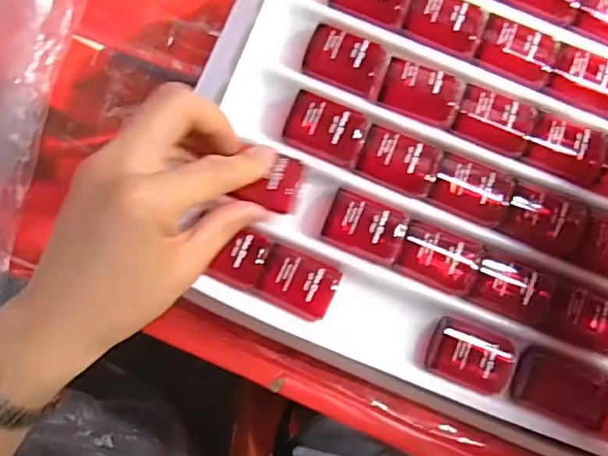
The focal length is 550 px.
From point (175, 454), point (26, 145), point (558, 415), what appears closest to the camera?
point (558, 415)

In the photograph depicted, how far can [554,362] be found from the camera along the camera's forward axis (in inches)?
11.46

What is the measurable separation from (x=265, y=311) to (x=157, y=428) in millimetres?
579

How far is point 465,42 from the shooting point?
1.006ft

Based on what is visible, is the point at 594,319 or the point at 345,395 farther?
the point at 345,395

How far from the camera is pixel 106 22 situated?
352 mm

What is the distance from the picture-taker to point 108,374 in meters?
0.82

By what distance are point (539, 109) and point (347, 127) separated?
0.356 ft

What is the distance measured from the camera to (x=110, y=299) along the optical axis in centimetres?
23.3

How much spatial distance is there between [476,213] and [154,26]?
22.6 centimetres

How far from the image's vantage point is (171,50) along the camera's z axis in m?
0.35

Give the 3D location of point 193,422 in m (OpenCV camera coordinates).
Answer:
(-0.179, 0.317, 0.887)

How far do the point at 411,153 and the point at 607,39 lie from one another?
0.14 meters

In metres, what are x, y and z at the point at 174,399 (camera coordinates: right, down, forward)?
(-0.211, 0.280, 0.892)

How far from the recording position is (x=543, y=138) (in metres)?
0.30

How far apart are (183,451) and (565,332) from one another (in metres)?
0.65

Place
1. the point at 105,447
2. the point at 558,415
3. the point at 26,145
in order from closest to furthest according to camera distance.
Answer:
1. the point at 558,415
2. the point at 26,145
3. the point at 105,447

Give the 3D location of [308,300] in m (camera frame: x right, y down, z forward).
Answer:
(0.003, 0.038, 0.286)

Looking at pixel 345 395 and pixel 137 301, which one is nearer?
pixel 137 301

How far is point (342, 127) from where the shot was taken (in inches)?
11.69

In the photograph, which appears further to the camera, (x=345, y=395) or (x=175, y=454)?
(x=175, y=454)

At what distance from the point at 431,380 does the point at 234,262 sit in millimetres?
125

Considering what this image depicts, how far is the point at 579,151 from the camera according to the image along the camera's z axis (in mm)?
298
